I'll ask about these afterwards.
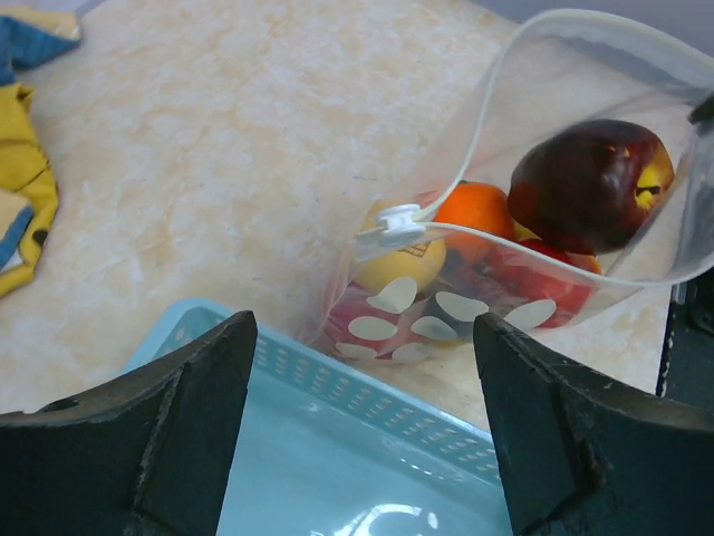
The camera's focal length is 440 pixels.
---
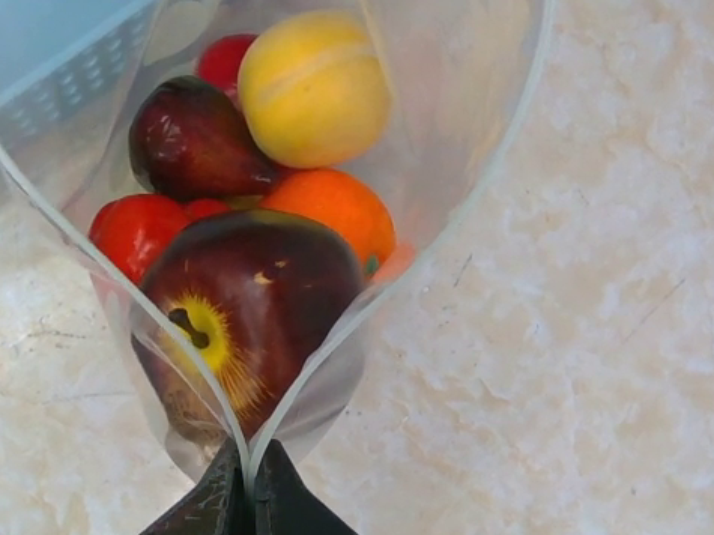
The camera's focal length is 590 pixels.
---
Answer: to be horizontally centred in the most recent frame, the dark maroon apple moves right.
